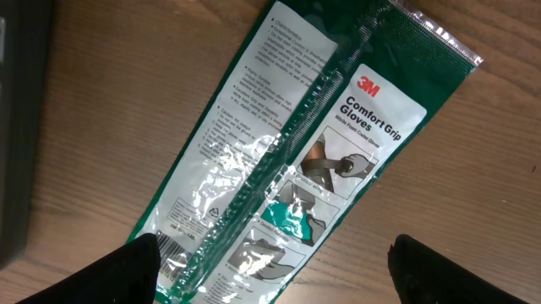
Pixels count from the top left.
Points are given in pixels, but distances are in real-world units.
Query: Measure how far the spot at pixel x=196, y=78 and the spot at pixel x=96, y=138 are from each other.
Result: Somewhere around 3.7 inches.
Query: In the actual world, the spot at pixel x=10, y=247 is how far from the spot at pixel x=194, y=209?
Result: Straight line: 6.2 inches.
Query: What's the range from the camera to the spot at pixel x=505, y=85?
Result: It's roughly 7.5 inches from the lens.
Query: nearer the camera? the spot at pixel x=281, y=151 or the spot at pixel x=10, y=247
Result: It looks like the spot at pixel x=281, y=151 is nearer.
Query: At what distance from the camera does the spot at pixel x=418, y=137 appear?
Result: Roughly 8.0 inches from the viewpoint.
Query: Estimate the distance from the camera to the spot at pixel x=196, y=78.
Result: That's 7.8 inches.
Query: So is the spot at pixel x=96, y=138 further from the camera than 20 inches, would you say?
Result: no
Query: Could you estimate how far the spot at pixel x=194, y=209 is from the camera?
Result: Maybe 8.4 inches.
